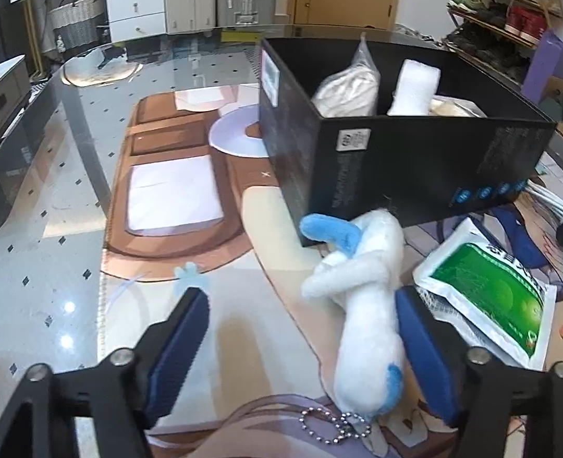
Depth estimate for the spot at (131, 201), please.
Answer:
Measured from the camera, the spot at (131, 201) is 18 cm away.
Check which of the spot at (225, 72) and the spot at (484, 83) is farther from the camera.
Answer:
Between the spot at (484, 83) and the spot at (225, 72), the one that lies farther from the camera is the spot at (225, 72).
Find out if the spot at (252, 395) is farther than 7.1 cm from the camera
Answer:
yes
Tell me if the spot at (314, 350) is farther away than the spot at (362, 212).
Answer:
no
